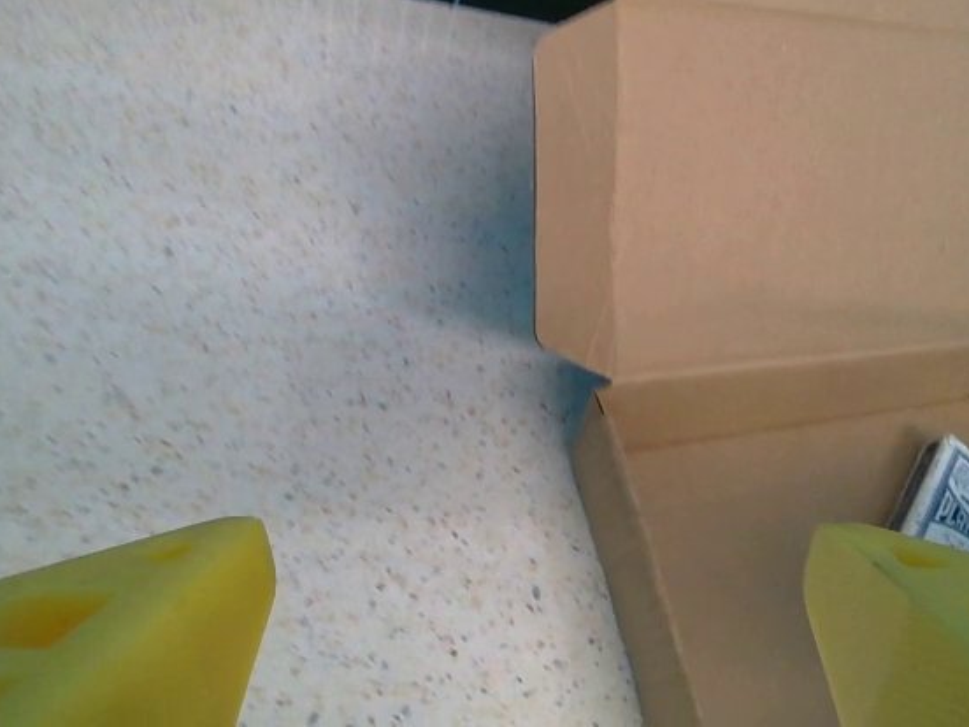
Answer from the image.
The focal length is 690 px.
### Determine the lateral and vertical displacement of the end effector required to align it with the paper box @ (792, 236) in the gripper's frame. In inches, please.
4.6 inches right, 1.6 inches down

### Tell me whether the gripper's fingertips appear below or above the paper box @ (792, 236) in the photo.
below

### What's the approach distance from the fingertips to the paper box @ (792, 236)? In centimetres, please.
22.7 centimetres

